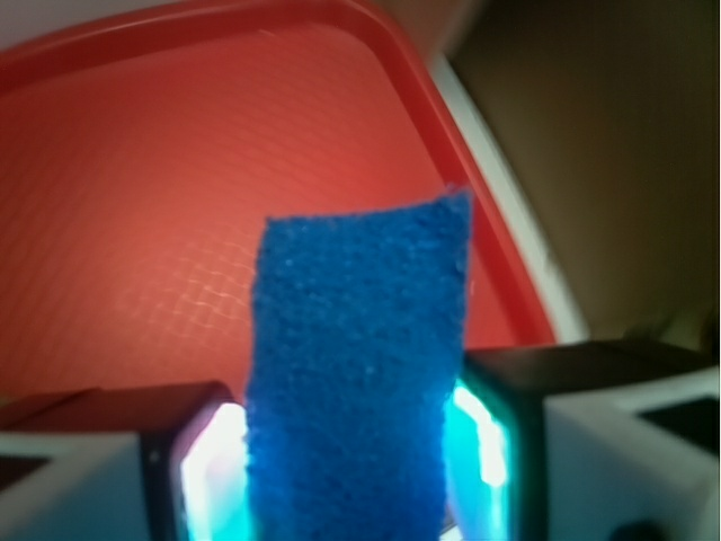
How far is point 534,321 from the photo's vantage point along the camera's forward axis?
7.95 inches

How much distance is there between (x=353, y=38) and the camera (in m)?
0.220

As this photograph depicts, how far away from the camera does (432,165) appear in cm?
21.5

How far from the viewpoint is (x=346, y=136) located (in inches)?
7.99

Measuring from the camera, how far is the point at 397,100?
0.218 m
